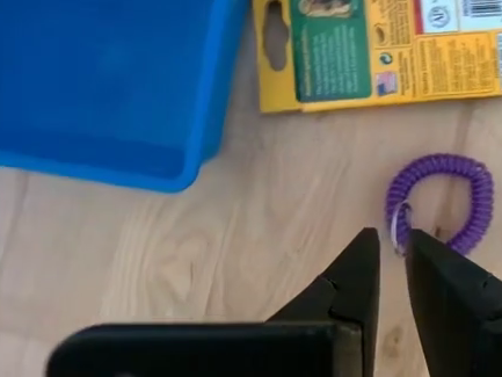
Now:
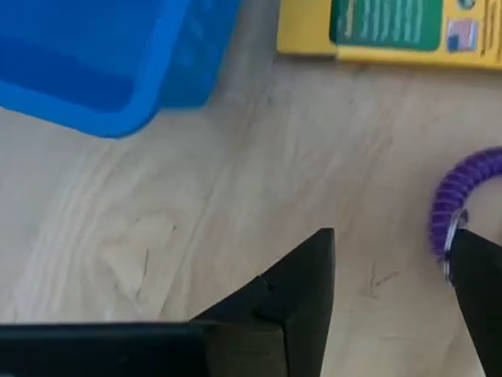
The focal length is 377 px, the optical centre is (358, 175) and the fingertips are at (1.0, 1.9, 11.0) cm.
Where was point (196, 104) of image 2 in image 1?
[213, 155]
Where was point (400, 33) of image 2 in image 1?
[344, 88]
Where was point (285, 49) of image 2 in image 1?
[267, 110]
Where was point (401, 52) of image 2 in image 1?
[346, 101]
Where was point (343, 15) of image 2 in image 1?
[303, 81]
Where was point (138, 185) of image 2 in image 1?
[178, 218]
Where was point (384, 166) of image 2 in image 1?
[349, 180]
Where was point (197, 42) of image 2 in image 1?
[214, 114]
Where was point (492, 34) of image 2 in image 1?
[407, 79]
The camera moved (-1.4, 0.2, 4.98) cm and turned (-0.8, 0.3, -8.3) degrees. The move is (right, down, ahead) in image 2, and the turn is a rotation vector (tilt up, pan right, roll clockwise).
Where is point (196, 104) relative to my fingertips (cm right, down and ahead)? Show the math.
In image 1: (213, 155)
Lens distortion: small
Without the rotation = (213, 155) rotated by (0.8, -0.3, 8.3) degrees = (215, 129)
Shift in y = 129 - 104 = 25 px
Pixels from centre = 129 - 175 = -46 px
Depth = (focal length * move down - pixels from centre * move ahead) / shift = (377 * 0.2 - (-46) * 4.98) / 25 = (75.4 - (-229.08)) / 25 = 304.48 / 25 = 12.2 cm
Right of the camera = (x - centre x) * depth / focal length = (196 - 358) * 12.2 / 377 = -5.2 cm
Down from the camera = (y - centre y) * depth / focal length = (104 - 175) * 12.2 / 377 = -2.3 cm
Offset = (right, down, depth) - fingertips = (-5.2, -2.3, 12.2) - (1.0, 1.9, 11.0) = (-6.2, -4.2, 1.2) cm
Between the fingers? no
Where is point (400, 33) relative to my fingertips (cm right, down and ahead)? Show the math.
In image 1: (344, 88)
Lens distortion: small
Without the rotation = (344, 88) rotated by (0.8, -0.3, 8.3) degrees = (355, 81)
Shift in y = 81 - 33 = 48 px
Pixels from centre = 81 - 175 = -94 px
Depth = (focal length * move down - pixels from centre * move ahead) / shift = (377 * 0.2 - (-94) * 4.98) / 48 = (75.4 - (-468.12)) / 48 = 543.52 / 48 = 11.3 cm
Right of the camera = (x - centre x) * depth / focal length = (400 - 358) * 11.3 / 377 = 1.3 cm
Down from the camera = (y - centre y) * depth / focal length = (33 - 175) * 11.3 / 377 = -4.3 cm
Offset = (right, down, depth) - fingertips = (1.3, -4.3, 11.3) - (1.0, 1.9, 11.0) = (0.3, -6.2, 0.3) cm
Between the fingers? no
